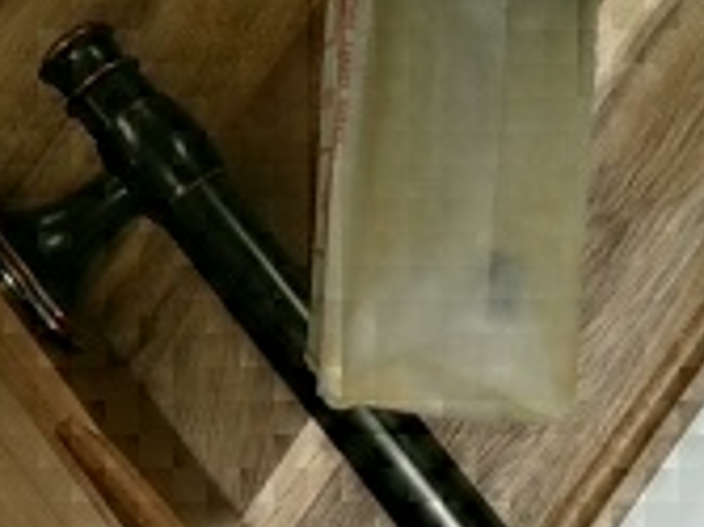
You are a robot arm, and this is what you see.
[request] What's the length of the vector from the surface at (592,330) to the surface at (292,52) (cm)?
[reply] 12.6
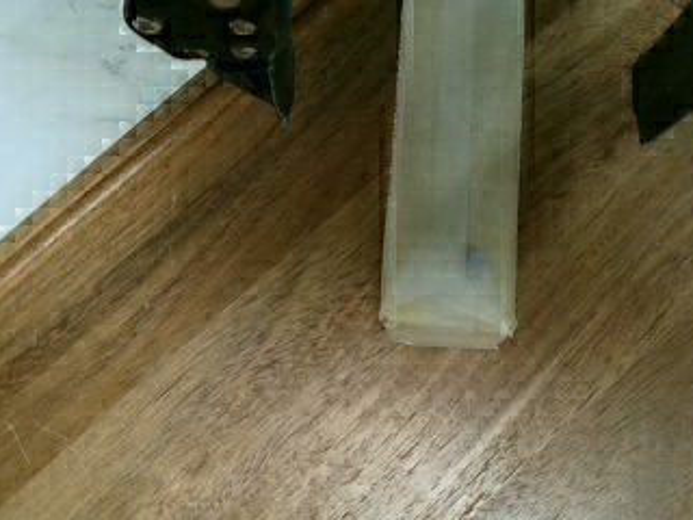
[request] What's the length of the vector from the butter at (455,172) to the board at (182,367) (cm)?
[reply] 9.7
